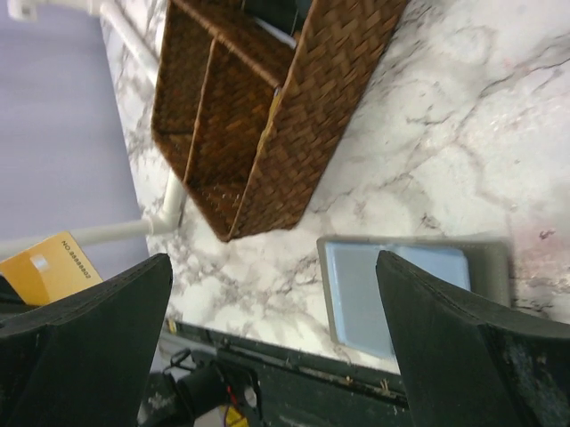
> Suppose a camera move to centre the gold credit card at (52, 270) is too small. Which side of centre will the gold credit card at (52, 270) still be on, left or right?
left
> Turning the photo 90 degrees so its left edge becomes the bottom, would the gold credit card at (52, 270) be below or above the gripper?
below
